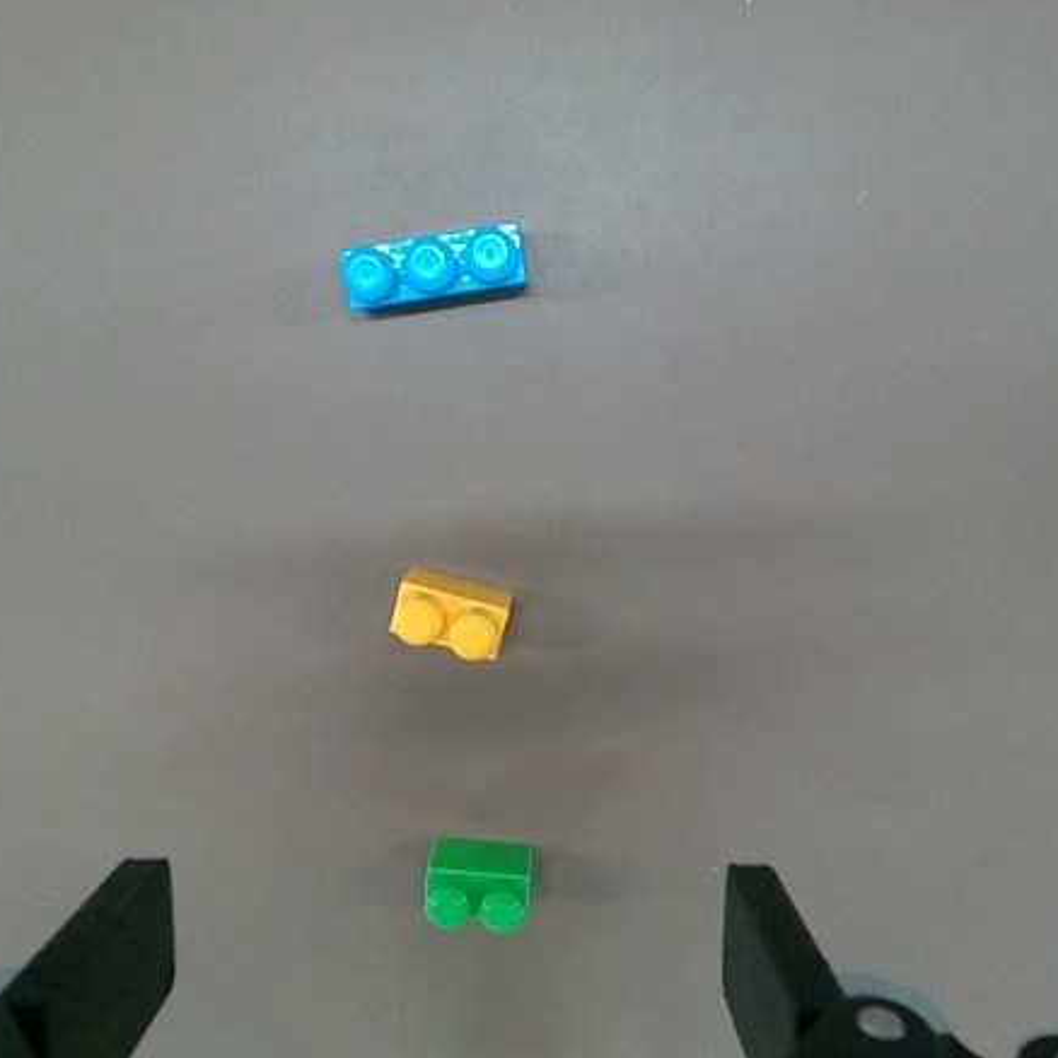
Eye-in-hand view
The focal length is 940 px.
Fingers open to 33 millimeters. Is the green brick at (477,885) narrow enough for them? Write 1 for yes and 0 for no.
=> 0
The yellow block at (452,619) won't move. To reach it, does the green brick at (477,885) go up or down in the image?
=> up
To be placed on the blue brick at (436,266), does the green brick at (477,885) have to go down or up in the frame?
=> up
